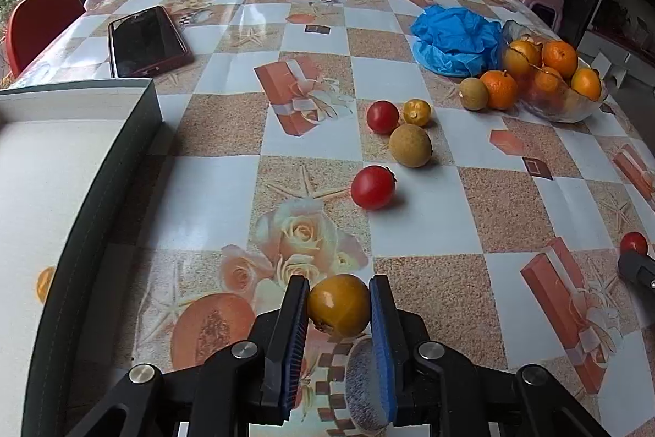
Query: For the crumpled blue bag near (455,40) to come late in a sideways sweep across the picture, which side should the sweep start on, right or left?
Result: left
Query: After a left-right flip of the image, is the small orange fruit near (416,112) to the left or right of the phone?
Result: left
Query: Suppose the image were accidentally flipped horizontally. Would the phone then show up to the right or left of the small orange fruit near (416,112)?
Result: right
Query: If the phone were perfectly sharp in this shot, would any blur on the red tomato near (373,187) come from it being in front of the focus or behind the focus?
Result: in front of the focus
